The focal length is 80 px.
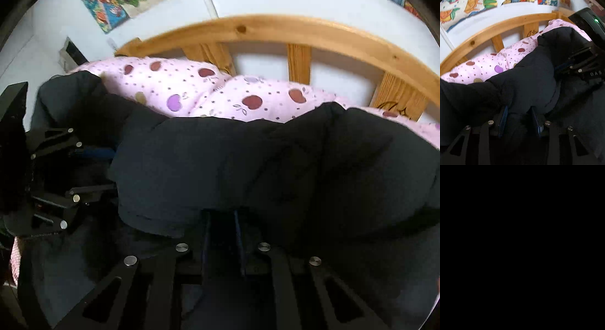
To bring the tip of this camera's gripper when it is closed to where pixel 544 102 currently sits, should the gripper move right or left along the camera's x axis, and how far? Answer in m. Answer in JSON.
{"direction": "right", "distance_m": 0.041}

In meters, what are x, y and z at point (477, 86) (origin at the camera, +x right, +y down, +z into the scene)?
(-0.069, 0.005, 0.107)

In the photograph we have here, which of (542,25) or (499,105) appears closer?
(499,105)

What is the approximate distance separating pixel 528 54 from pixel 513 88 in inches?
3.21

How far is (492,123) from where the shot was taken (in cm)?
7.1

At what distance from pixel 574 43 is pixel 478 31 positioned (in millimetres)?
379

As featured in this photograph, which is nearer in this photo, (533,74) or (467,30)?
(533,74)

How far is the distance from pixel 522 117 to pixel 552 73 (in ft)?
0.318

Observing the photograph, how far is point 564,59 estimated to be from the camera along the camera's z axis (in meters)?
0.146

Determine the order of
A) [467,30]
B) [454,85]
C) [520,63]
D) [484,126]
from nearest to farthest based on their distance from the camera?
1. [484,126]
2. [454,85]
3. [520,63]
4. [467,30]

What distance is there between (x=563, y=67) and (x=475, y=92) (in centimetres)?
15.8

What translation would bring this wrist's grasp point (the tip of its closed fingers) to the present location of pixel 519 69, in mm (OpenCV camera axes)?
(1, -66, 3)

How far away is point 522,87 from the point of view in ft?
0.387

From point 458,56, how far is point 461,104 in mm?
269

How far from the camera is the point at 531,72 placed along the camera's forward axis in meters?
0.131

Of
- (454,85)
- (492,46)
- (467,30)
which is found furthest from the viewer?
(492,46)

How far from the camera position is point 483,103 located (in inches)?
3.97

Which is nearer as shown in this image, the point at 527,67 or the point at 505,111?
the point at 505,111

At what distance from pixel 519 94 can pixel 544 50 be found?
111 millimetres

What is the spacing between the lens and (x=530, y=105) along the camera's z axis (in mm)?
111

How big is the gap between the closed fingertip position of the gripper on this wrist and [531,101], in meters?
0.028

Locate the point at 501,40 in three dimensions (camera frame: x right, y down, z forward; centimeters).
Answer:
(-9.9, -20.5, 33.2)

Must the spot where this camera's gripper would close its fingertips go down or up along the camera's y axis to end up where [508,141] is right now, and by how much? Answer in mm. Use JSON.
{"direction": "down", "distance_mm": 28}

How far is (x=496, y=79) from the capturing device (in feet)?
0.397

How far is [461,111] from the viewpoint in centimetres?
8.3

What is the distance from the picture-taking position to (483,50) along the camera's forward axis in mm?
327

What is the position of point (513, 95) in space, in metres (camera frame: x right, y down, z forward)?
(-0.013, 0.019, 0.112)
